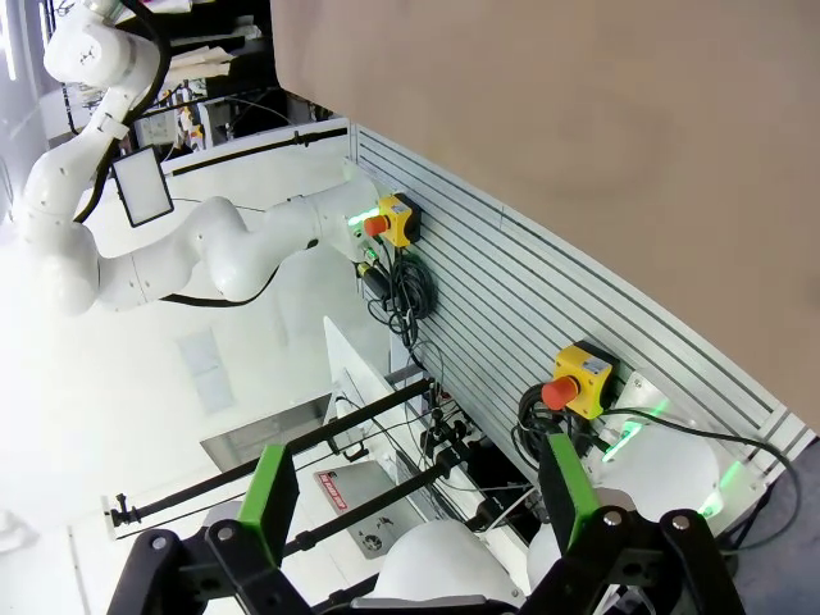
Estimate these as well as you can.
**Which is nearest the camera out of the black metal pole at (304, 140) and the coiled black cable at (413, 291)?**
coiled black cable

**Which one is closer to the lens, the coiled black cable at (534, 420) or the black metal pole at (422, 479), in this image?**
coiled black cable

